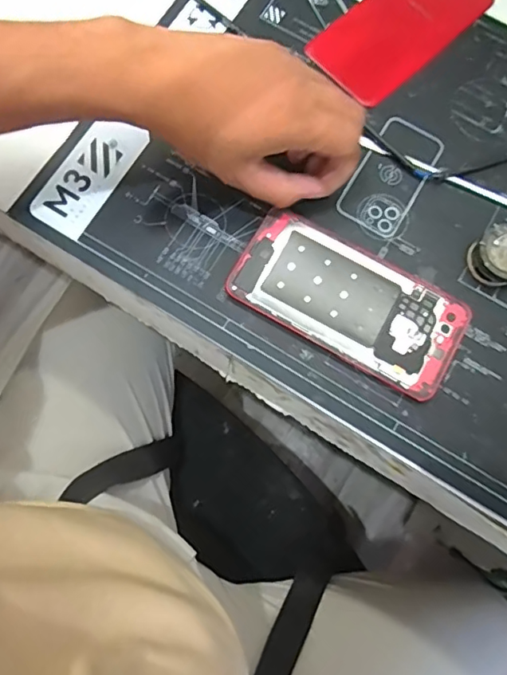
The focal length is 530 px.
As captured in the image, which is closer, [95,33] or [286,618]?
[95,33]

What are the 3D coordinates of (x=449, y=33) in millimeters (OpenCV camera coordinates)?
(152, -236, 405)

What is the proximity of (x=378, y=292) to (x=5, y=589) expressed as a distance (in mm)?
270

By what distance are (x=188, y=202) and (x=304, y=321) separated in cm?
11.8

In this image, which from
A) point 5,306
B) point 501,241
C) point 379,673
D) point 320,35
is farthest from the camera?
point 5,306

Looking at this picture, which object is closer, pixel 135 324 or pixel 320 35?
pixel 320 35

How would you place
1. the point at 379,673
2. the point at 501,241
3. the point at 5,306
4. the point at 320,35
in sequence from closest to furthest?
the point at 501,241 → the point at 320,35 → the point at 379,673 → the point at 5,306

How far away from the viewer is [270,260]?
356 millimetres

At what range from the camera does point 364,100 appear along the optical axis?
39.1cm

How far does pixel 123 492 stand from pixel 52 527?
7.72 inches

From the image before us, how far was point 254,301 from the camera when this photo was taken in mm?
351

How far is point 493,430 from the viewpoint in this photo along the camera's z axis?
0.346 metres

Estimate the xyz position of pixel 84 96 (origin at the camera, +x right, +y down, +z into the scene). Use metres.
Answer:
(-0.092, -0.131, 0.278)

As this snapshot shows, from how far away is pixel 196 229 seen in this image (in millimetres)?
366

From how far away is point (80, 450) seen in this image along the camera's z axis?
493mm

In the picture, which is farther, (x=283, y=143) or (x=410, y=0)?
(x=410, y=0)

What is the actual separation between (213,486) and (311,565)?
5.33 inches

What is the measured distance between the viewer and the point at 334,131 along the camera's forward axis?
30.7 cm

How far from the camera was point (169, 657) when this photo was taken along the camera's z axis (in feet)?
1.027

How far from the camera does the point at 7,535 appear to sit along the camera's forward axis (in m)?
0.278

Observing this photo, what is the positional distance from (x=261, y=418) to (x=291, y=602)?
0.615 meters

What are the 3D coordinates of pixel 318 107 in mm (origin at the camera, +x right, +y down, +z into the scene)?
(38, -134, 302)

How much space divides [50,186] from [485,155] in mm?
314
